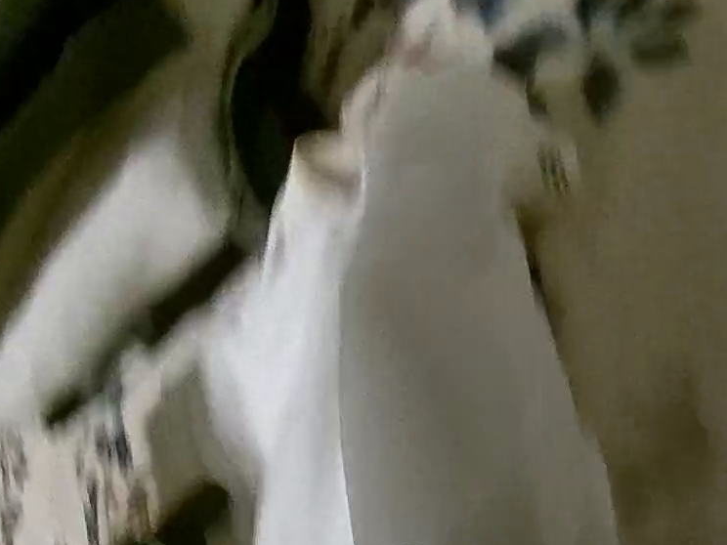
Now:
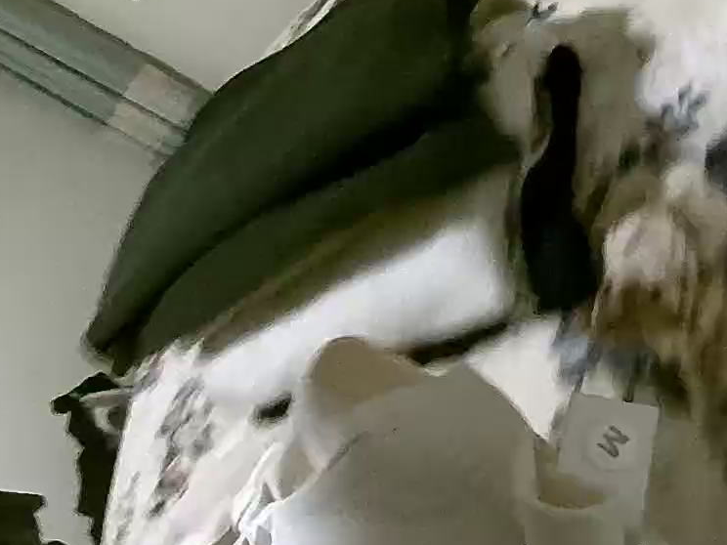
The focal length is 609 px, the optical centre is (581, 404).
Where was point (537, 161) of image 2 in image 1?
[258, 45]
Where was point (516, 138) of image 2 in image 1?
[184, 17]
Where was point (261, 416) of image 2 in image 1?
[50, 425]
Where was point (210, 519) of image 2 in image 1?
out of view
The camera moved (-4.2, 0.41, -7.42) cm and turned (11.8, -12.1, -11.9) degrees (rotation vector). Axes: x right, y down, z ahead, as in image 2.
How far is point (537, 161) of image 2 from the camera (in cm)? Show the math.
Match in image 1: (258, 45)
Lens distortion: too large to triangulate
Estimated depth ≈ 35.3 cm
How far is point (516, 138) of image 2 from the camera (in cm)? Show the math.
Match in image 1: (184, 17)
Lens distortion: too large to triangulate
Estimated depth ≈ 25.3 cm
